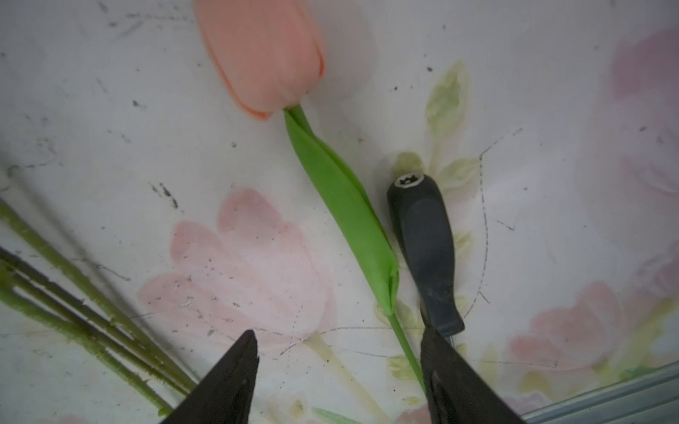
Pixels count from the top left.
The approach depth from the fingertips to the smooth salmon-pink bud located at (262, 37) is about 14 mm.
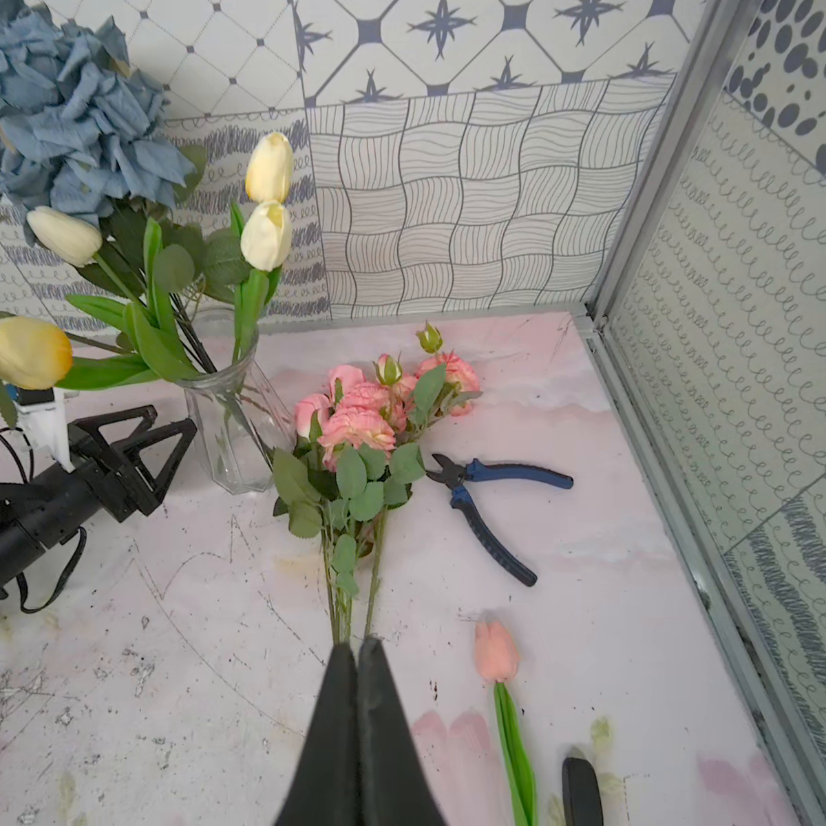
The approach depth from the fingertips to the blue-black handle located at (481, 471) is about 353 mm.
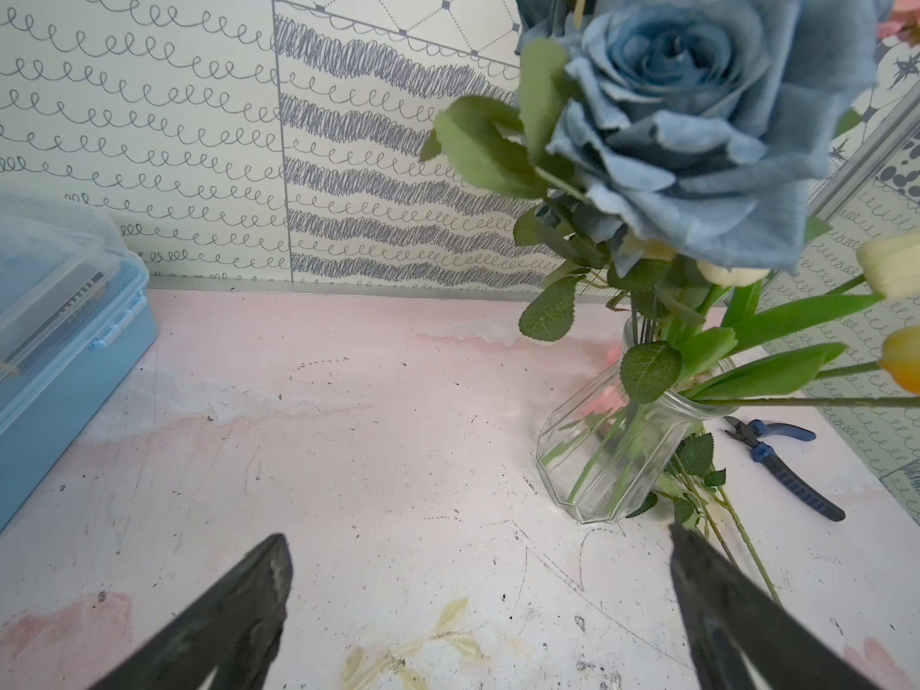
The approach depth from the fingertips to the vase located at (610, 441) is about 189 mm.
